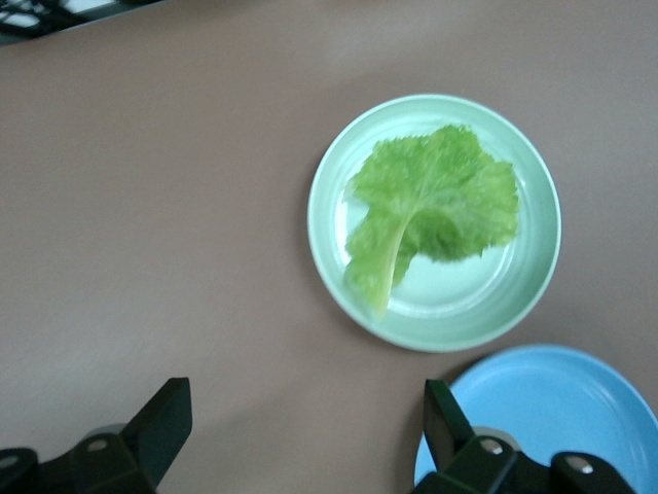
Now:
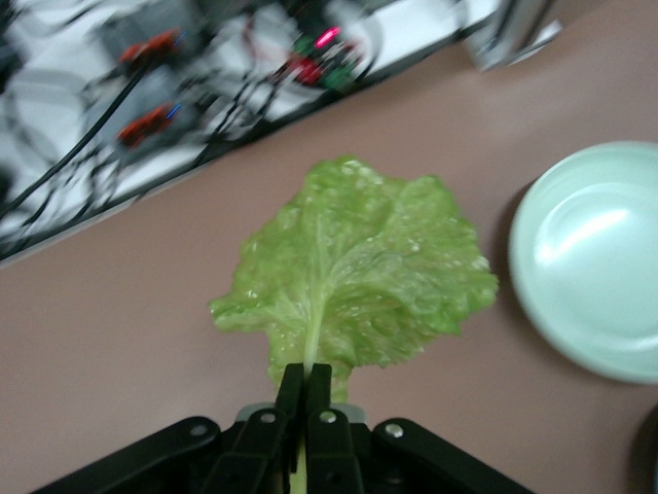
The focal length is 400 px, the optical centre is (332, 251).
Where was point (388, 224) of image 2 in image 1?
moved
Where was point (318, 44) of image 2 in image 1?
out of view
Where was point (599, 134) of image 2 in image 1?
[441, 85]
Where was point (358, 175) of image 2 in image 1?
moved
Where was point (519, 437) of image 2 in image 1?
[300, 403]
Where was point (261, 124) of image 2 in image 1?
[49, 11]
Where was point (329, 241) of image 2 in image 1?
moved
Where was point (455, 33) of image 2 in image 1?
out of view
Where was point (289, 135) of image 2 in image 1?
[87, 33]
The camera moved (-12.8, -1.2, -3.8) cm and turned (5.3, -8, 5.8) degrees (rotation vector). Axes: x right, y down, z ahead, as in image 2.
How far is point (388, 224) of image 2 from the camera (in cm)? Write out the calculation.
Match in image 1: it moved, so can't triangulate
Estimated depth: about 17.7 cm
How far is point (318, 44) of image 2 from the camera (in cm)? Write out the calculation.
Match in image 1: out of view, so can't triangulate
Estimated depth: about 42.1 cm
